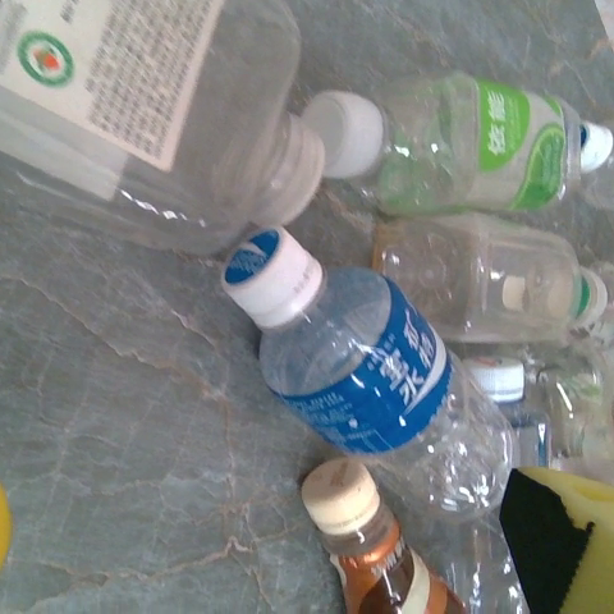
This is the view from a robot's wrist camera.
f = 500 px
1. The brown bottle at (385, 578) is fixed in place. Closer to the camera or farther from it: which way does the white label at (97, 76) have to go to reach it?
Farther
2. With the blue-labelled bottle at (351, 357) as the reference, is the white label down or up on screen?
Up
3. Moving the blue-labelled bottle at (351, 357) horizontally to reach the white label: right or left?
Left
4. To open up space between the gripper and the brown bottle at (385, 578), which way should the gripper move sideways?
Left
5. To land on the blue-labelled bottle at (351, 357), should the brown bottle at (385, 578) move up or down on screen?
Up
